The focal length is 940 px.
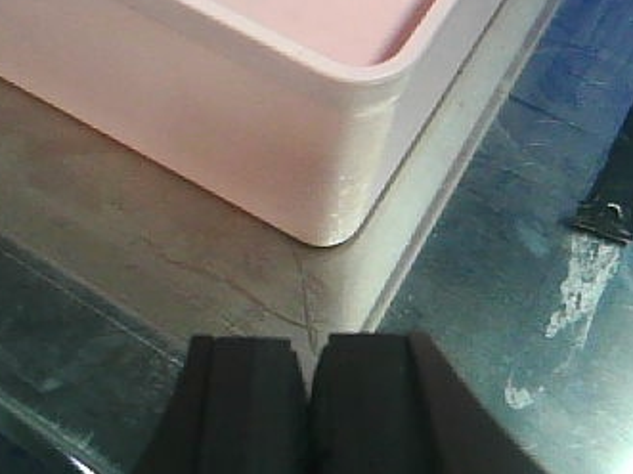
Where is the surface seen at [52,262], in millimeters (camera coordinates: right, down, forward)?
(-72, 7, 260)

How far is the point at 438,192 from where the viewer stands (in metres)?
0.283

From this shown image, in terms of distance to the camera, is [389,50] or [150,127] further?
[389,50]

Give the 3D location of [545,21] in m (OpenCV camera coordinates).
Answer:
(0.078, -0.074, 0.319)

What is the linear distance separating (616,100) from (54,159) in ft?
0.582

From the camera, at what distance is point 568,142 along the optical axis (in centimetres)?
29.5

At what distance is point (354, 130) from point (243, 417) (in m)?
0.122

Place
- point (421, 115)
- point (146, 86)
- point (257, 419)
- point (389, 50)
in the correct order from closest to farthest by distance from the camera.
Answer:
point (257, 419), point (146, 86), point (421, 115), point (389, 50)

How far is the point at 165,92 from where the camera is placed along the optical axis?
23.4cm

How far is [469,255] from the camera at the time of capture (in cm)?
27.3

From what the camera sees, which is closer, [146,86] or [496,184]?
[146,86]

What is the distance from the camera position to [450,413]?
9.1 centimetres

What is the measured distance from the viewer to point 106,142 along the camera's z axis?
28.1cm

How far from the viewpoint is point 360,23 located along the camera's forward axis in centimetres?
31.2

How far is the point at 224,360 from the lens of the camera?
103 millimetres

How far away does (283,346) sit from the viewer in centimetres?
10.6

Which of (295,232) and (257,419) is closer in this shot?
(257,419)

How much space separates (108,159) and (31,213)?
27mm

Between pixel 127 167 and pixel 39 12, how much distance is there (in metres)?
0.058

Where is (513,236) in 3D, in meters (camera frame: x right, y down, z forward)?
(0.057, 0.000, 0.277)

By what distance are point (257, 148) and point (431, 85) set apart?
0.165ft

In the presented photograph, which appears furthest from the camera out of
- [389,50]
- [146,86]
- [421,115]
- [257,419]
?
[389,50]

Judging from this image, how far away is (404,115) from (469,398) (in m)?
0.143
